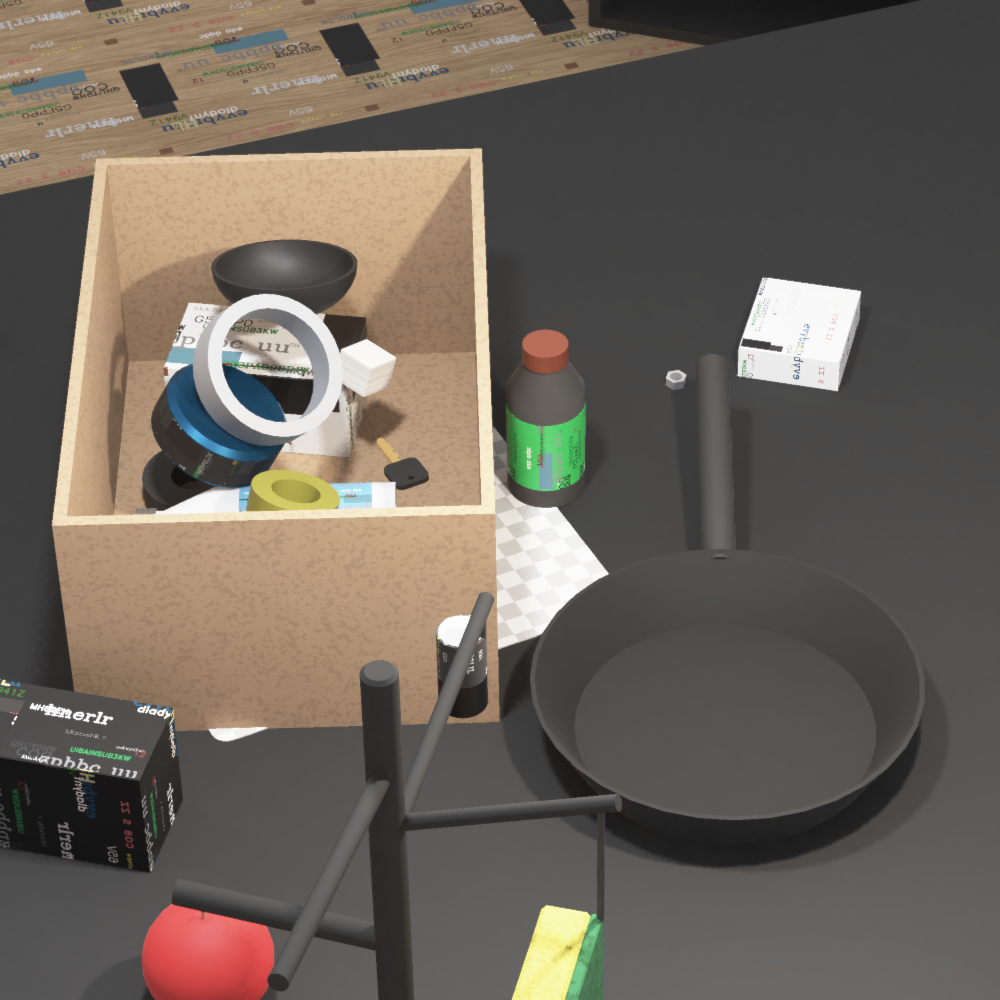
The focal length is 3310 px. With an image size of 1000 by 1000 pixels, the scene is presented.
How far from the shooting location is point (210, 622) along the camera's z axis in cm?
199.2

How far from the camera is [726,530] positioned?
2.12 meters

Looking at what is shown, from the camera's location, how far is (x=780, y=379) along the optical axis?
2304mm

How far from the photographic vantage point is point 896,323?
2357 mm

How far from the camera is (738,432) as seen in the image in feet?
7.43

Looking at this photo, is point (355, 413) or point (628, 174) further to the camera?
point (628, 174)

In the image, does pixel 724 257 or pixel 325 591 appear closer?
pixel 325 591

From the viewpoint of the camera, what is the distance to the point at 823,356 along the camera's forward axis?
7.497 ft

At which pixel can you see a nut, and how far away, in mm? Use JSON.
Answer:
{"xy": [676, 380], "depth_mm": 2299}

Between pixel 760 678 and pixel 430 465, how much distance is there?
300 millimetres

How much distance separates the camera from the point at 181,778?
2.02 meters

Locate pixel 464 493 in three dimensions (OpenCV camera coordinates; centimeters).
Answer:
(-2.4, -0.4, 221.5)

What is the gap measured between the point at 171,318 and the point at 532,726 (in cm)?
44.8

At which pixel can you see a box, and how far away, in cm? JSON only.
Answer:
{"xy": [799, 334], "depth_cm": 230.5}

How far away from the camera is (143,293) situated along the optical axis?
7.523 feet

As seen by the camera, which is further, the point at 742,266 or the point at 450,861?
the point at 742,266

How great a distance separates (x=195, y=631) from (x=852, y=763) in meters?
0.41

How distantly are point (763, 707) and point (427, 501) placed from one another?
293mm

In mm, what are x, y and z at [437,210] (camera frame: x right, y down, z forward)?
(-43, -197, 2254)
